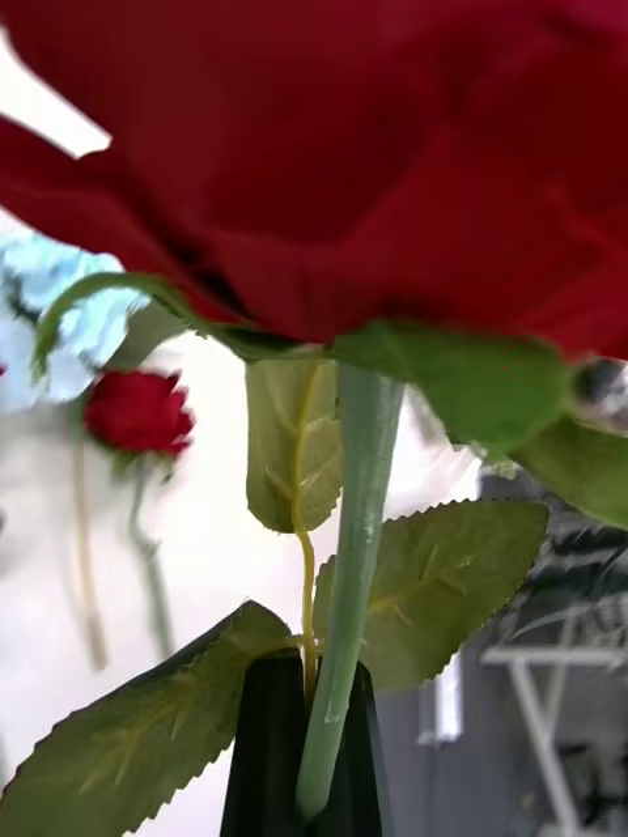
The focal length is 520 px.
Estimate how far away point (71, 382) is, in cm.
31.8
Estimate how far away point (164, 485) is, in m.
0.44
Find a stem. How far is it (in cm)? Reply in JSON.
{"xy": [149, 551], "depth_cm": 41.2}
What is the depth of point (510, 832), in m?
2.42
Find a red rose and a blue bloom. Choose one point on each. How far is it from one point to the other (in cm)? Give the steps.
Red rose: pixel (130, 411), depth ≈ 37.1 cm
Blue bloom: pixel (29, 275), depth ≈ 30.1 cm
Gap across the image ≈ 8.7 cm
Depth gap = 37.1 - 30.1 = 7.0 cm
Distance = sqrt(gap across the image^2 + depth gap^2) = sqrt(8.7^2 + 7.0^2) = 11.2 cm
